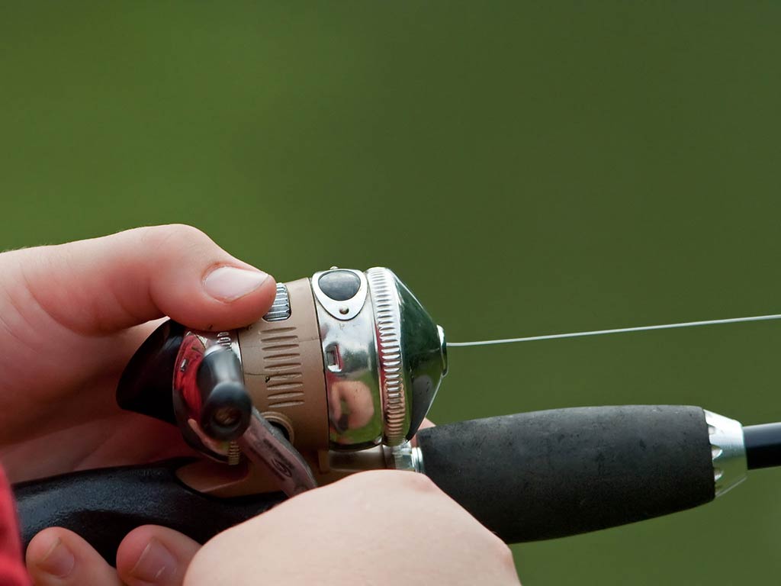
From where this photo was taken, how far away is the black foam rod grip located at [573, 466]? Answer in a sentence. The z-distance from the camera to the black foam rod grip located at [573, 466] is 52.7 cm.
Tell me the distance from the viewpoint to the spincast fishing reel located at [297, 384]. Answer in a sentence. The spincast fishing reel located at [297, 384] is at a depth of 50.7 cm.
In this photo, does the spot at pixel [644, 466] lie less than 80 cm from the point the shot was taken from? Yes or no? yes
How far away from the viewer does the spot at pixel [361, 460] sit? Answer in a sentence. From the lens, the spot at pixel [361, 460] is about 53.6 cm away.
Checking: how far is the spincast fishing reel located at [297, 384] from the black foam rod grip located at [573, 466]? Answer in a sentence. From the spincast fishing reel located at [297, 384] to the black foam rod grip located at [573, 466] it is 9.2 cm.
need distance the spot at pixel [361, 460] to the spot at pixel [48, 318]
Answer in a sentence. The Euclidean distance from the spot at pixel [361, 460] to the spot at pixel [48, 318] measures 13.4 cm.
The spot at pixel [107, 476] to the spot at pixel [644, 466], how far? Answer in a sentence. The actual distance between the spot at pixel [107, 476] and the spot at pixel [644, 466] is close to 17.3 cm.
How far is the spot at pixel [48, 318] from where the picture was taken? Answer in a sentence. The depth of the spot at pixel [48, 318] is 59.3 cm.
